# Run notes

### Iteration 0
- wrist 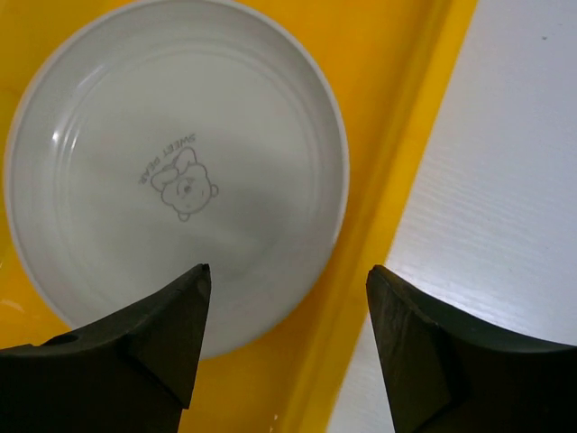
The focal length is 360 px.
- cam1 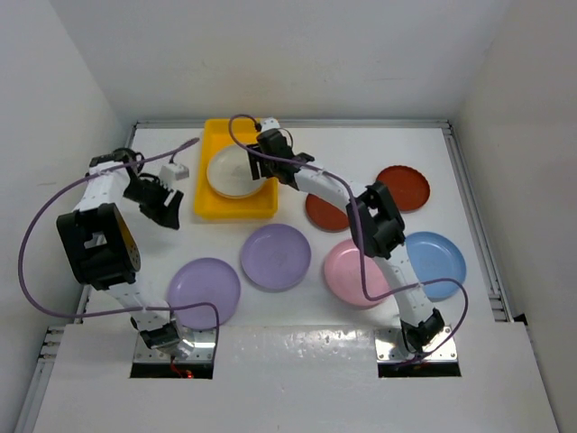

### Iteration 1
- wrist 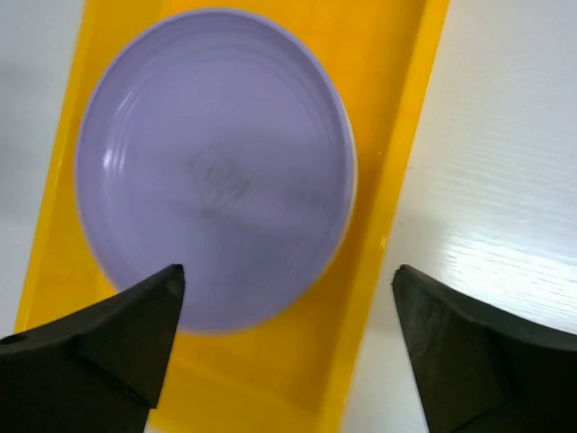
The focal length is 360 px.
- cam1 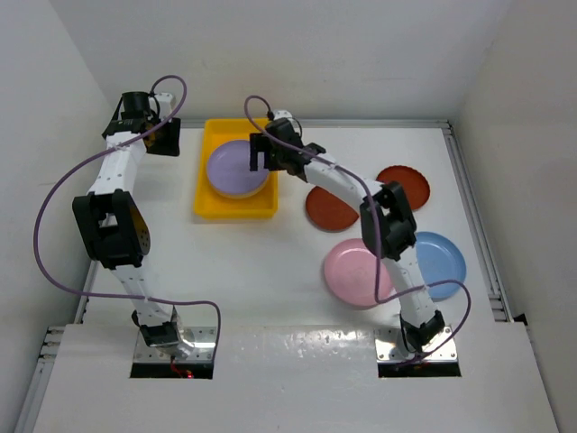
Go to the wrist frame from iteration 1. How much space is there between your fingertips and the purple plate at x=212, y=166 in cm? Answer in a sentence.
The purple plate at x=212, y=166 is located 10.8 cm from the end effector's fingertips.

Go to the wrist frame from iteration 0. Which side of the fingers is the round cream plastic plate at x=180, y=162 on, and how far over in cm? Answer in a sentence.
The lateral shift required before the jaws line up with the round cream plastic plate at x=180, y=162 is 6.8 cm to the left.

